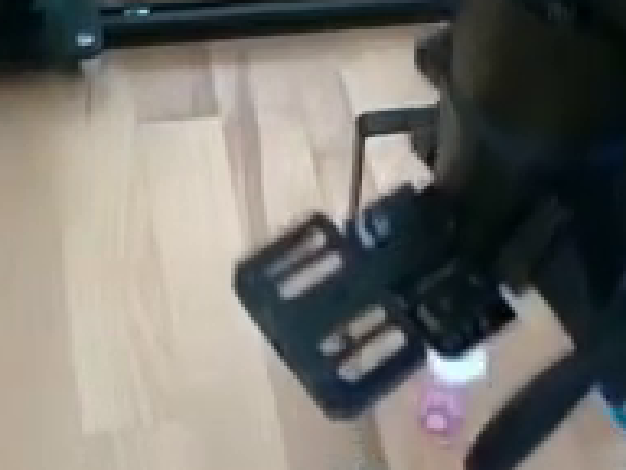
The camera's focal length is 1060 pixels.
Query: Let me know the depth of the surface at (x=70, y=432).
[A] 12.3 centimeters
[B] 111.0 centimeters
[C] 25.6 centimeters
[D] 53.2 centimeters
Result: [D]
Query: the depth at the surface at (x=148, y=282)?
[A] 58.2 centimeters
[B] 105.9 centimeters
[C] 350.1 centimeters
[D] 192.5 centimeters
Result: [A]
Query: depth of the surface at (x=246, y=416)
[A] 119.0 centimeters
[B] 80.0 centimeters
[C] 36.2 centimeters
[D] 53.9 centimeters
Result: [D]
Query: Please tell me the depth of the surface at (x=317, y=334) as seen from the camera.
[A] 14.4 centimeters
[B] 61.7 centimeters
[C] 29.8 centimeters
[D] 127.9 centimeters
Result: [C]
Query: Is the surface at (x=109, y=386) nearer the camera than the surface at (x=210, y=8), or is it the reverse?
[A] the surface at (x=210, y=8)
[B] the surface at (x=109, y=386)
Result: [B]
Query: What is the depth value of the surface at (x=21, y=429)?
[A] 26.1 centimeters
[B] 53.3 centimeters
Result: [B]
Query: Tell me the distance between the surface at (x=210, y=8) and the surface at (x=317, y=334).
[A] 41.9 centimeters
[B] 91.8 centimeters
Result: [A]
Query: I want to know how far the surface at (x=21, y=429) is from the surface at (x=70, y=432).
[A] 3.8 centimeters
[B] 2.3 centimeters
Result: [B]
